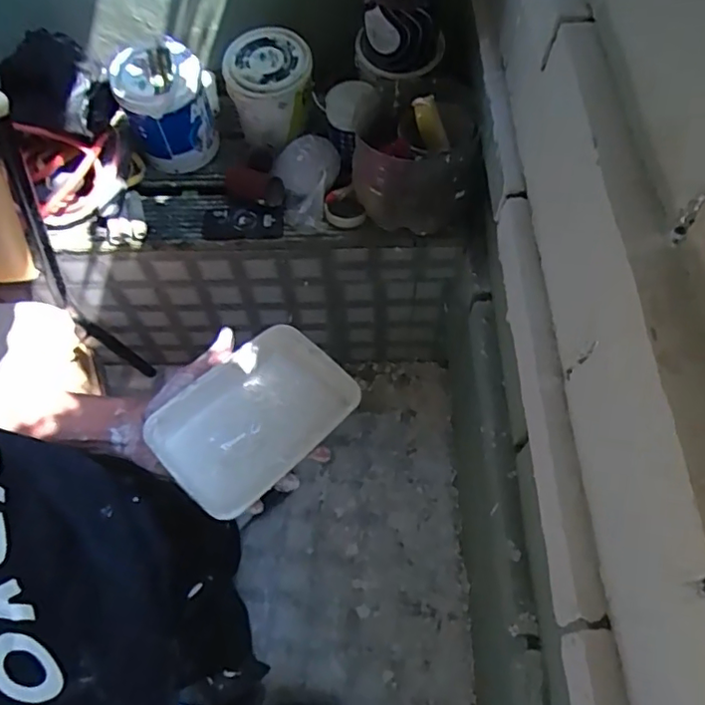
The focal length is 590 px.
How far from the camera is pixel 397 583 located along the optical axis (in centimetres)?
141.4

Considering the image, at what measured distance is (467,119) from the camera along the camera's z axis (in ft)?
3.739

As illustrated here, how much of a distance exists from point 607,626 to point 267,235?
90.5cm

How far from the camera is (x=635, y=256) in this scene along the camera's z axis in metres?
0.518

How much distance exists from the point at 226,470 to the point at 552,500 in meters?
0.450

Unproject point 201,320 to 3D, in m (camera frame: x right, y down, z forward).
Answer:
(-0.363, -0.078, 1.418)

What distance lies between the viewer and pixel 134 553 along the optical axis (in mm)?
453

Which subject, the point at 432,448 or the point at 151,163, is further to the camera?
the point at 432,448

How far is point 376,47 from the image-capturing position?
3.618 ft

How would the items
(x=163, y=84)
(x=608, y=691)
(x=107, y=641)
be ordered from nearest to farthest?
1. (x=107, y=641)
2. (x=608, y=691)
3. (x=163, y=84)

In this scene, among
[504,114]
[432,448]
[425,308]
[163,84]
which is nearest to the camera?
[504,114]

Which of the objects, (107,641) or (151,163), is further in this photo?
(151,163)

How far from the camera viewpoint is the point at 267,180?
1.209 meters

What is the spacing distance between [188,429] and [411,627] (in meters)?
1.067

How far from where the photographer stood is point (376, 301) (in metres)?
1.376

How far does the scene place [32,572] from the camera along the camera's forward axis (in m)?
0.374

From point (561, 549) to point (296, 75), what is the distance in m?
0.948

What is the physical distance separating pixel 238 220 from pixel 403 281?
0.384 metres

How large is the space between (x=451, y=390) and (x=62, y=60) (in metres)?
1.170

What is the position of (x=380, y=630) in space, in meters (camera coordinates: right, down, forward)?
(0.066, 0.644, 1.366)

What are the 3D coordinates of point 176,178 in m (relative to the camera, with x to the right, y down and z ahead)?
(-0.378, -0.374, 1.270)

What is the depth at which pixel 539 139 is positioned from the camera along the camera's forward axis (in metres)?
1.121

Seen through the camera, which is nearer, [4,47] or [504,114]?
[504,114]
